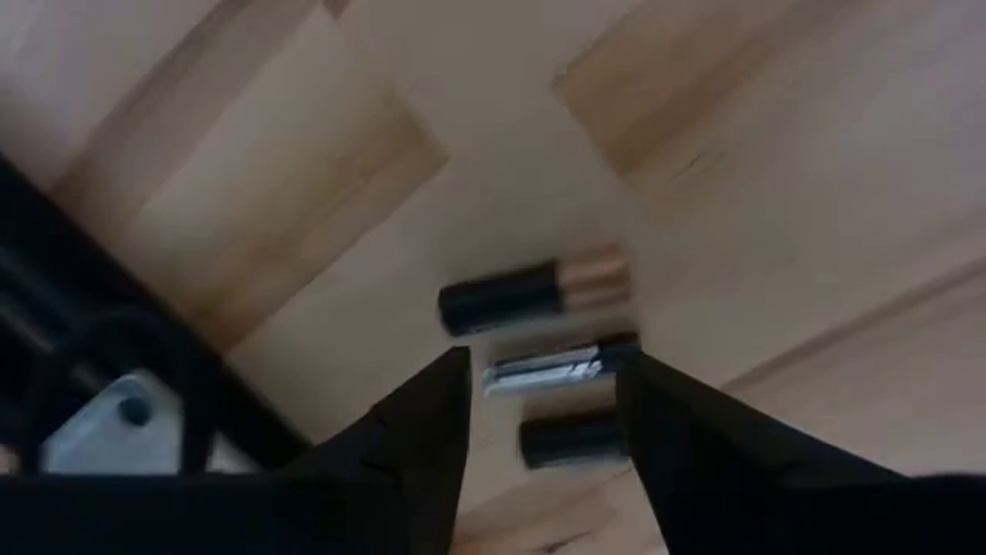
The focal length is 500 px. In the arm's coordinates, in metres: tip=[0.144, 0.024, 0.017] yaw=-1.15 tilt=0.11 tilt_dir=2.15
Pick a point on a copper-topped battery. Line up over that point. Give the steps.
Copper-topped battery: at (570, 284)
Where the gripper would land: (545, 316)
Gap right in the picture ≈ 0.007 m
Gap up in the picture ≈ 0.012 m
Picture right, in the arm's axes = (cos(yaw), sin(yaw)) = (cos(-1.15), sin(-1.15)) = (0.408, -0.913)
Picture up, in the arm's axes = (-sin(yaw), cos(yaw)) = (0.913, 0.408)
Move = gap right · picture right + gap up · picture up = 0.007 · (0.408, -0.913) + 0.012 · (0.913, 0.408) = (0.014, -0.001) m
Target = tip + move = (0.144, 0.024) + (0.014, -0.001) = (0.158, 0.023) m
Distance to move = √(0.014² + (-0.001)²) = 0.014 m
Lined up already (within 0.02 m)? 0.014 < 0.02, so yes
